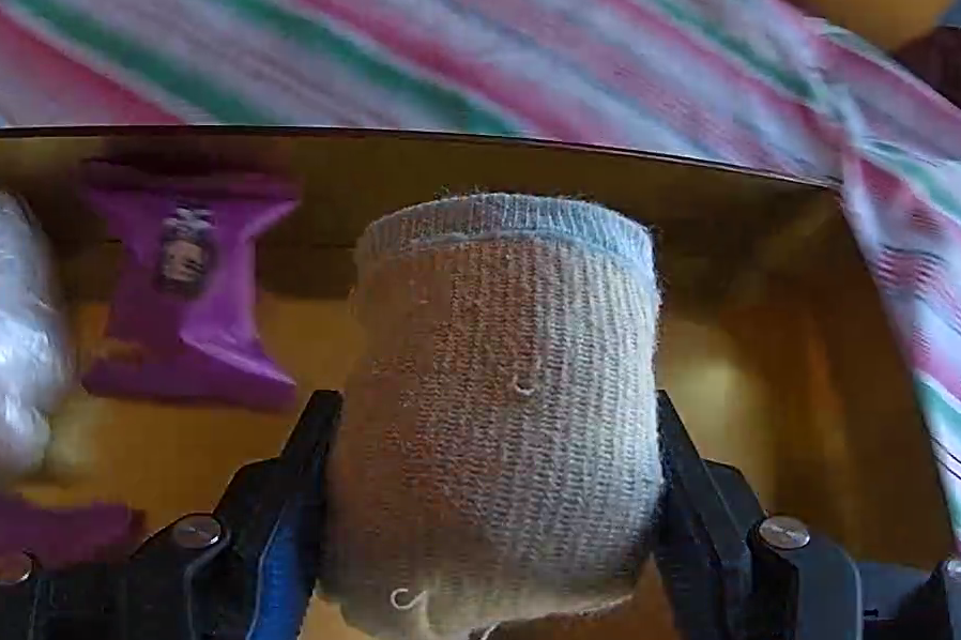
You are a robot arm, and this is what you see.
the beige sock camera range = 8.3 cm.
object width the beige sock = 4.7 cm.
